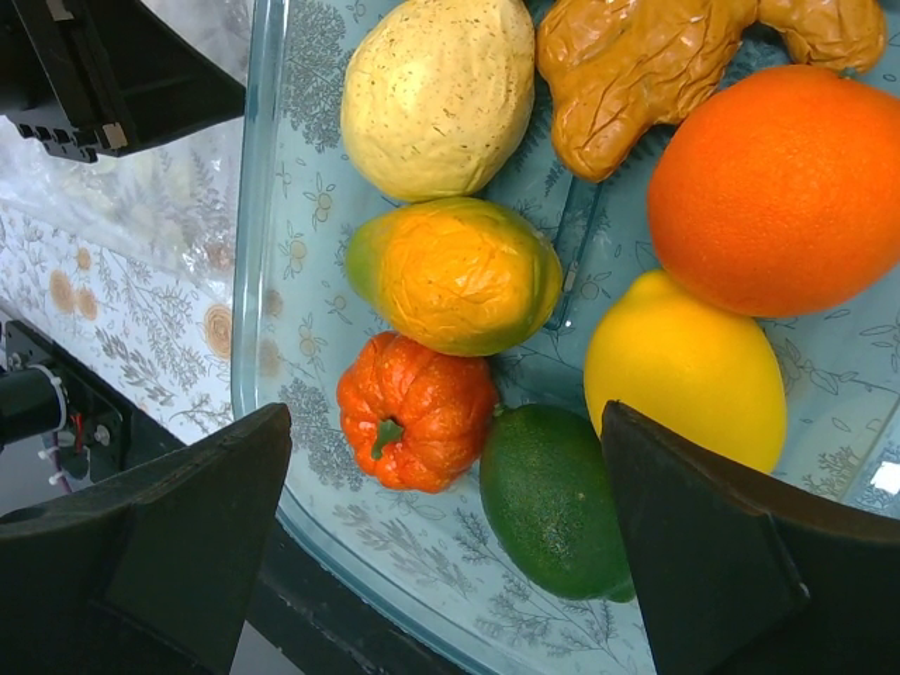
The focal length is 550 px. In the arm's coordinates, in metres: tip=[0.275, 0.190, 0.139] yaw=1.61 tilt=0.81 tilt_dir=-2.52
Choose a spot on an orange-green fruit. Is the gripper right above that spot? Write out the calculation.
Orange-green fruit: at (454, 270)
Where the gripper would land: (585, 334)
Offset right in the image ≈ -0.027 m
Offset up in the image ≈ 0.033 m
Image right, in the arm's axes = (cos(yaw), sin(yaw)) = (cos(1.61), sin(1.61)) = (-0.039, 0.999)
Image up, in the arm's axes = (-sin(yaw), cos(yaw)) = (-0.999, -0.039)
Move = offset right × image right + offset up × image up = -0.027 × (-0.039, 0.999) + 0.033 × (-0.999, -0.039) = (-0.032, -0.028) m
Target = tip + move = (0.275, 0.190) + (-0.032, -0.028) = (0.243, 0.162) m
Distance to move = √((-0.032)² + (-0.028)²) = 0.043 m
Lined up (within 0.02 m)? 0.043 ≥ 0.02, so no
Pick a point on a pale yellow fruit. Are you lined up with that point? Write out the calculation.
Pale yellow fruit: at (439, 85)
Where the gripper would land: (585, 334)
Offset right in the image ≈ -0.035 m
Offset up in the image ≈ 0.097 m
Image right, in the arm's axes = (cos(yaw), sin(yaw)) = (cos(1.61), sin(1.61)) = (-0.039, 0.999)
Image up, in the arm's axes = (-sin(yaw), cos(yaw)) = (-0.999, -0.039)
Move = offset right × image right + offset up × image up = -0.035 × (-0.039, 0.999) + 0.097 × (-0.999, -0.039) = (-0.096, -0.039) m
Target = tip + move = (0.275, 0.190) + (-0.096, -0.039) = (0.179, 0.151) m
Distance to move = √((-0.096)² + (-0.039)²) = 0.104 m
Lined up (within 0.02 m)? 0.104 ≥ 0.02, so no
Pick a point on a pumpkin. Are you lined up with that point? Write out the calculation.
Pumpkin: at (416, 404)
Where the gripper would land: (585, 334)
Offset right in the image ≈ -0.058 m
Offset up in the image ≈ -0.029 m
Image right, in the arm's axes = (cos(yaw), sin(yaw)) = (cos(1.61), sin(1.61)) = (-0.039, 0.999)
Image up, in the arm's axes = (-sin(yaw), cos(yaw)) = (-0.999, -0.039)
Move = offset right × image right + offset up × image up = -0.058 × (-0.039, 0.999) + (-0.029) × (-0.999, -0.039) = (0.031, -0.057) m
Target = tip + move = (0.275, 0.190) + (0.031, -0.057) = (0.306, 0.133) m
Distance to move = √(0.031² + (-0.057)²) = 0.065 m
Lined up (within 0.02 m)? 0.065 ≥ 0.02, so no
